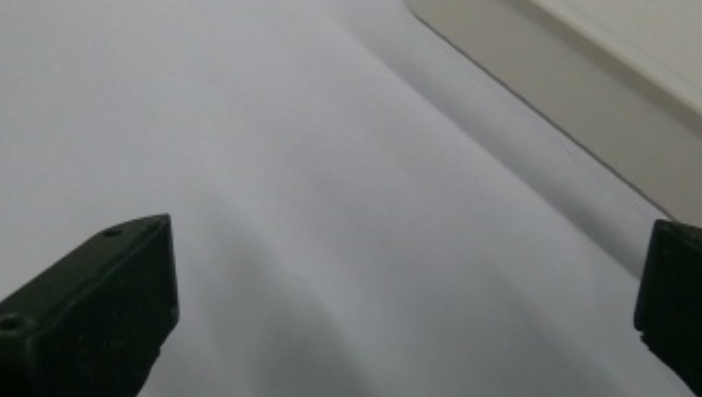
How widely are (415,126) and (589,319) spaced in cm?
6.9

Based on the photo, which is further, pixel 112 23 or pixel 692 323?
pixel 112 23

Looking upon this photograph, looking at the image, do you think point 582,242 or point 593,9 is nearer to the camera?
point 582,242

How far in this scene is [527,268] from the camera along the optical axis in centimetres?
12.2

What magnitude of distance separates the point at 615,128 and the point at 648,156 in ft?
0.035

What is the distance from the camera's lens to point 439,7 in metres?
0.143

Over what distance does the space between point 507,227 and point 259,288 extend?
0.220ft

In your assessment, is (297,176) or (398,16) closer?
(297,176)

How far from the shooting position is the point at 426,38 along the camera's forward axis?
153 mm

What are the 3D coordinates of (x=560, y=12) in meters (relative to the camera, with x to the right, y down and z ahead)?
(0.048, -0.043, 0.108)

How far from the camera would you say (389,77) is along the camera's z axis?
0.485ft

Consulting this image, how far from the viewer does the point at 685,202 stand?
11.7cm

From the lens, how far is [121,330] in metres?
0.067

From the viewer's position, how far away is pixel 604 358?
11.2cm

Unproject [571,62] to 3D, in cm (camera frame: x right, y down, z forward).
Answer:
(5.4, -3.4, 11.6)

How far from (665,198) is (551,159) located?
0.098ft

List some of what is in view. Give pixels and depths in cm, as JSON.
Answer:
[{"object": "tabletop", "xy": [222, 152], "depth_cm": 13.9}]

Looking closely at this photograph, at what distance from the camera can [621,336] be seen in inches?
4.49
